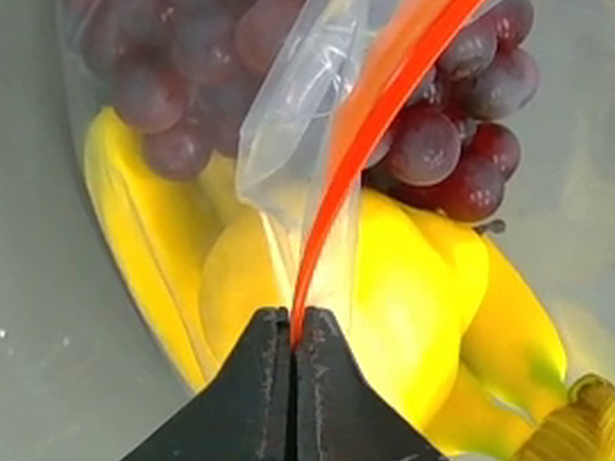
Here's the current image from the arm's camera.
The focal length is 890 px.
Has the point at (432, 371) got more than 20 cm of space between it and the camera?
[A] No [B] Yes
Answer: [B]
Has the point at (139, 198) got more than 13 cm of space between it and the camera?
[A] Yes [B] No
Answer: [A]
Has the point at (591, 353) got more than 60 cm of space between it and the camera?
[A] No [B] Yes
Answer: [A]
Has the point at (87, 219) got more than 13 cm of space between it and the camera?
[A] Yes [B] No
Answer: [A]
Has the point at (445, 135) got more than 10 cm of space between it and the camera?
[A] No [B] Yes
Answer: [B]
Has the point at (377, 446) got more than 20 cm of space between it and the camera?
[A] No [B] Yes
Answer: [A]
